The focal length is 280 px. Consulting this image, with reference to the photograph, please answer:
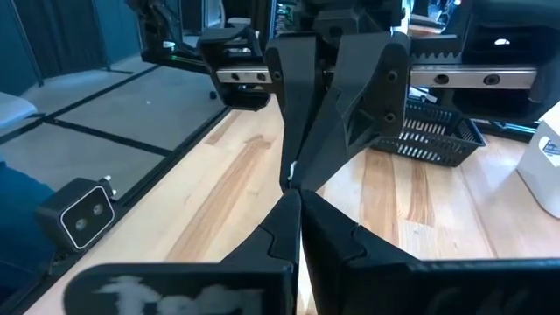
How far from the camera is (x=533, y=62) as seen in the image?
0.408 feet

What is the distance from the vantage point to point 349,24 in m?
0.144

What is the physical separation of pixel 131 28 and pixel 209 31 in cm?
328.7

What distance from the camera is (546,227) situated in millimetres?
332

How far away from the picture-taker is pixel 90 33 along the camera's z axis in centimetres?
251.0

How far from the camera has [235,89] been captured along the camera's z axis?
207 mm

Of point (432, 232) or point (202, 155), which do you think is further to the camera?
point (202, 155)

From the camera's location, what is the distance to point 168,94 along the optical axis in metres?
2.332

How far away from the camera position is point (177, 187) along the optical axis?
326 mm

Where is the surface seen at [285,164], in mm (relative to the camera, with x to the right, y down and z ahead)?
(3, 3, 118)

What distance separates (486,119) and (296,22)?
11.6 cm

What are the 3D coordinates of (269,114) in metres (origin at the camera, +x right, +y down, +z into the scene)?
(-0.016, -0.074, 0.493)

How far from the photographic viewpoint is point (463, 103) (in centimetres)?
15.3

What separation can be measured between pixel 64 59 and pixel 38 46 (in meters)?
0.202

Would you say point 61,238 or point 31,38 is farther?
point 31,38

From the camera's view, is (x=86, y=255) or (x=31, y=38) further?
(x=31, y=38)

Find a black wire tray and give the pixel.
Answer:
(430, 139)

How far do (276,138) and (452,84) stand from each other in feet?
1.008
